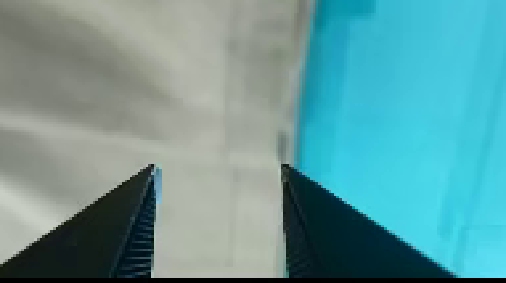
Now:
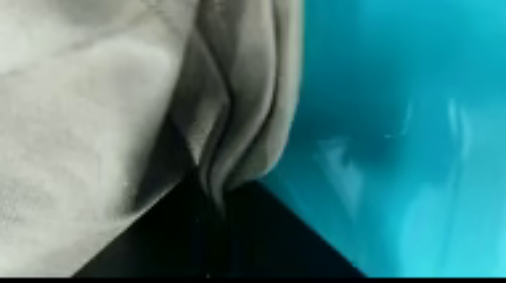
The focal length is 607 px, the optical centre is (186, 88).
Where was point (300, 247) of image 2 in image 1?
on the gripper
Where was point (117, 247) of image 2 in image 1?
on the gripper
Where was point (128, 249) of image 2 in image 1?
on the gripper
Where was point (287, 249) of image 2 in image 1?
on the gripper
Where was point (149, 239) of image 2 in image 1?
on the gripper
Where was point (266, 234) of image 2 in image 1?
on the gripper
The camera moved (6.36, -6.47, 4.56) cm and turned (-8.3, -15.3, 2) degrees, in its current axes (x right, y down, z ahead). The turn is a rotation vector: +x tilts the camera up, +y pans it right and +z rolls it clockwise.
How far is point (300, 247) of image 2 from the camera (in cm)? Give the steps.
Same point in image 1: it moves with the camera, so can't triangulate
Estimated depth ~ 11.7 cm
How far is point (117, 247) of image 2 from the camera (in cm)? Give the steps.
Same point in image 1: it moves with the camera, so can't triangulate
Estimated depth ~ 11.6 cm
